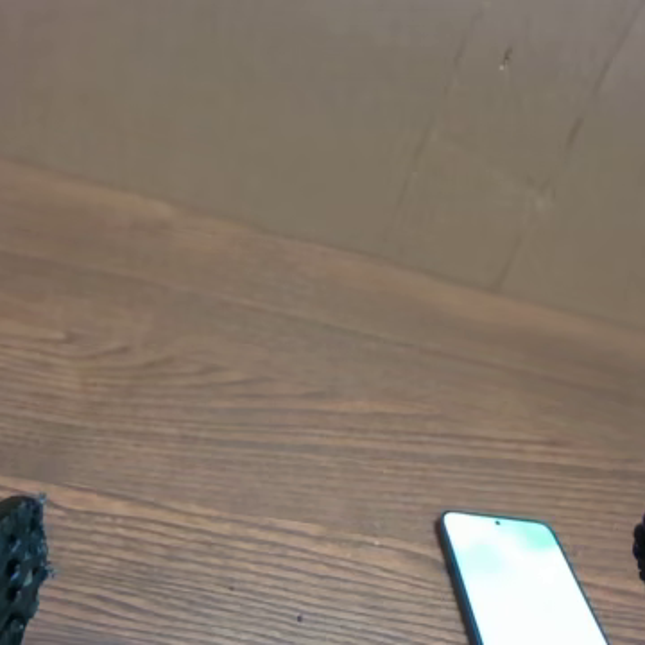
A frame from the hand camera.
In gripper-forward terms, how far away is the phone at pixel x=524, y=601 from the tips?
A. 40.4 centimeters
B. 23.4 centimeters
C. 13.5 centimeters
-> C. 13.5 centimeters
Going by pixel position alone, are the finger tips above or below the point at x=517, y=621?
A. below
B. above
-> B. above
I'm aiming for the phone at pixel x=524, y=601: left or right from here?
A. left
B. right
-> B. right
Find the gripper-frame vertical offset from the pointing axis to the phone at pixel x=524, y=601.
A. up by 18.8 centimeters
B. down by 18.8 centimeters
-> B. down by 18.8 centimeters
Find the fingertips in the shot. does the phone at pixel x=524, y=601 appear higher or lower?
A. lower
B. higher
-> A. lower
